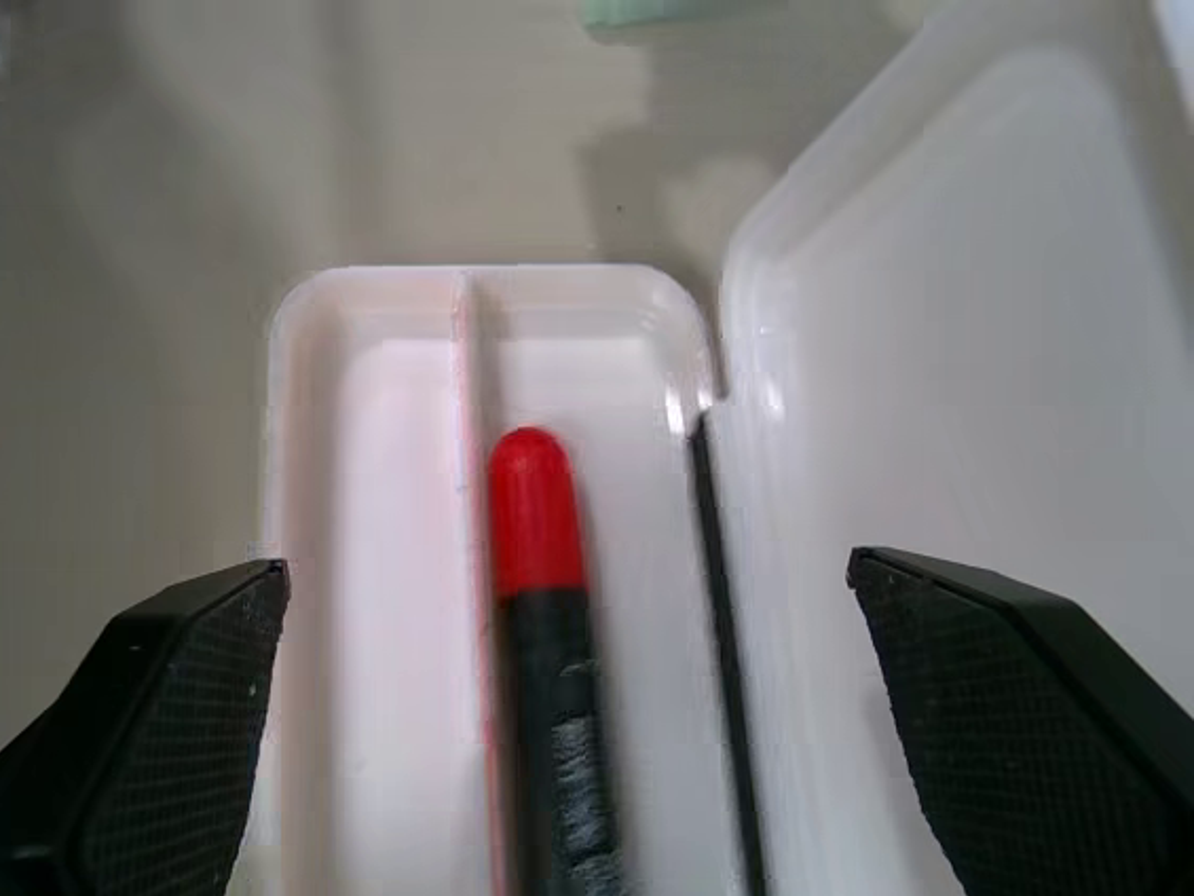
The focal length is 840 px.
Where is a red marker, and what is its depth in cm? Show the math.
Position in the image: (571, 886)
Edge pixels: (513, 727), (602, 718)
Apparent size = √((602 − 513)² + (727 − 718)²) = 89 px
True size ≈ 1.8 cm
Distance = focal length × true size ÷ apparent size = 840 × 1.8 ÷ 89 = 17.0 cm
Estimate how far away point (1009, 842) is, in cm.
7.2
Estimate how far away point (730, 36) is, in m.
0.234
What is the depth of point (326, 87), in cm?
21.9
